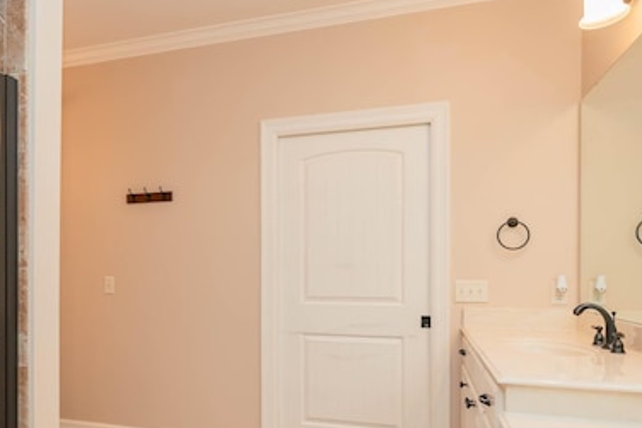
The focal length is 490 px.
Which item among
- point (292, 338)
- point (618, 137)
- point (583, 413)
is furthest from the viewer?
point (292, 338)

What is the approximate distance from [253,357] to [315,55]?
1869 millimetres

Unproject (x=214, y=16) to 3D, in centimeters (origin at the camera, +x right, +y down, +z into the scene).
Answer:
(-66, -119, 302)

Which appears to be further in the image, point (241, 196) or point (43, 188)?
point (241, 196)

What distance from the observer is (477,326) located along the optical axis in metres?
2.70

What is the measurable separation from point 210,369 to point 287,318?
1.98ft

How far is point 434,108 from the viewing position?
2.90 meters

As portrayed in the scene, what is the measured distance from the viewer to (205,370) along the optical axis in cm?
300

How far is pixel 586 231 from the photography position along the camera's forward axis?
105 inches

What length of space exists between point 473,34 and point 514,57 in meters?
0.25

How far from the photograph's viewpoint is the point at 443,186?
9.32 ft

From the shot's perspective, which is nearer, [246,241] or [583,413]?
[583,413]

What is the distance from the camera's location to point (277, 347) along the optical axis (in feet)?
9.67

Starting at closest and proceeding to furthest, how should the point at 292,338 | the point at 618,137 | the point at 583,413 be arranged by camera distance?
the point at 583,413
the point at 618,137
the point at 292,338

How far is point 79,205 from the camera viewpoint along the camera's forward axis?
3254 mm

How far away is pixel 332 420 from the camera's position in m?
2.88

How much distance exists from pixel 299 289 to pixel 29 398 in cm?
172

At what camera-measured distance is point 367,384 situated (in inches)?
113

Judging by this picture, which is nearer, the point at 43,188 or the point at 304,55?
the point at 43,188

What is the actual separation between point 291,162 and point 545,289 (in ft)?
5.09

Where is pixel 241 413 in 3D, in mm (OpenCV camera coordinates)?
(-501, 1246, 2931)

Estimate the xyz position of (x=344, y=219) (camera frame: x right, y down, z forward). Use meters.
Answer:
(0.12, 0.04, 2.97)

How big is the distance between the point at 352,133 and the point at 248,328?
1330mm
